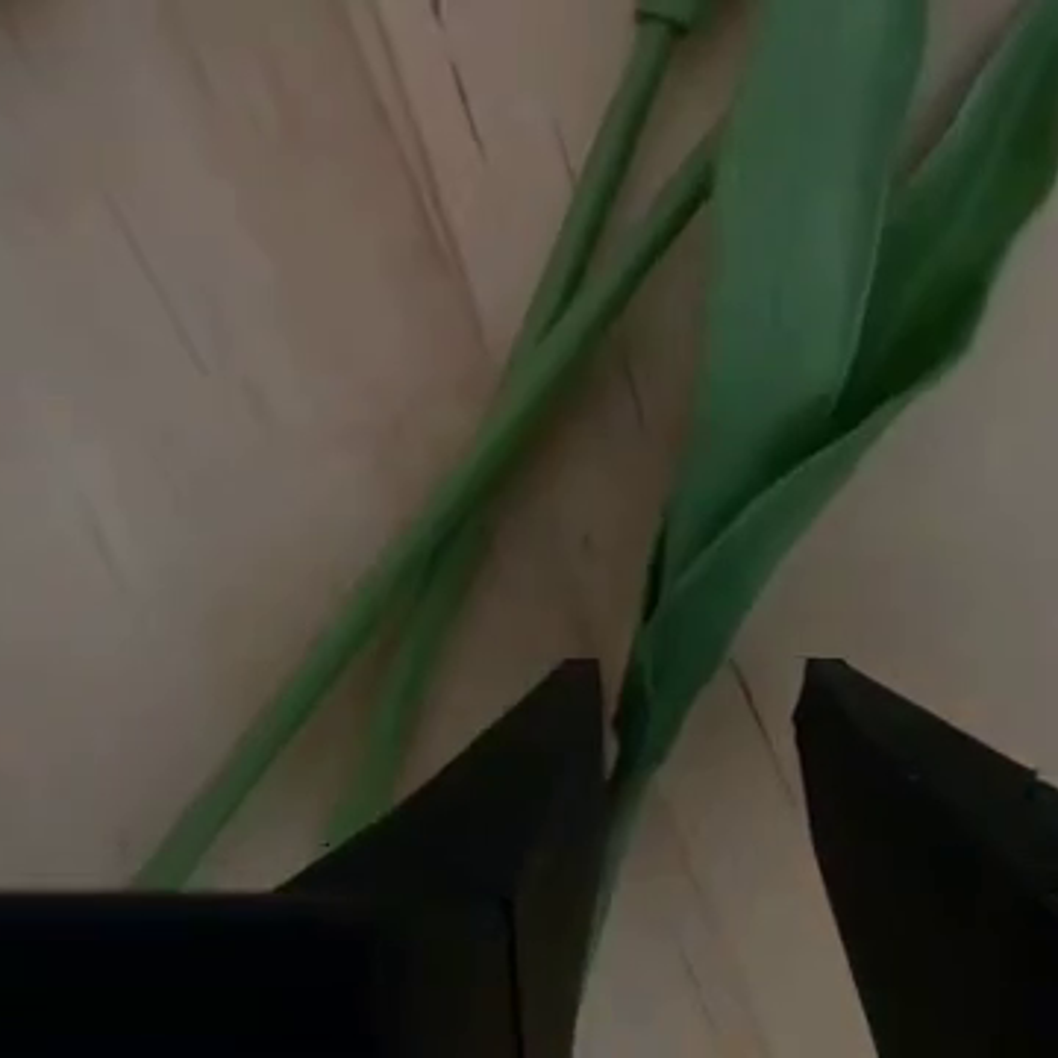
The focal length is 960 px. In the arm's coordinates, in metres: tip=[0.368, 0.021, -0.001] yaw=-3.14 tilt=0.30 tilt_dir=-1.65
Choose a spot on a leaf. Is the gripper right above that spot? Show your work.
Leaf: at (803, 324)
Going straight down, the gripper lands at: (711, 695)
Error right in the picture ≈ 0.007 m
Error up in the picture ≈ 0.040 m
Picture right, in the arm's axes = (cos(yaw), sin(yaw)) = (cos(-3.14), sin(-3.14)) = (-1.000, -0.002)
Picture up, in the arm's axes = (-sin(yaw), cos(yaw)) = (0.002, -1.000)
Move = error right × picture right + error up × picture up = 0.007 × (-1.000, -0.002) + 0.040 × (0.002, -1.000) = (-0.007, -0.040) m
New position = tip + move = (0.368, 0.021) + (-0.007, -0.040) = (0.361, -0.019) m
Distance to move = √((-0.007)² + (-0.040)²) = 0.041 m
Lined up (within 0.02 m)? 0.041 ≥ 0.02, so no
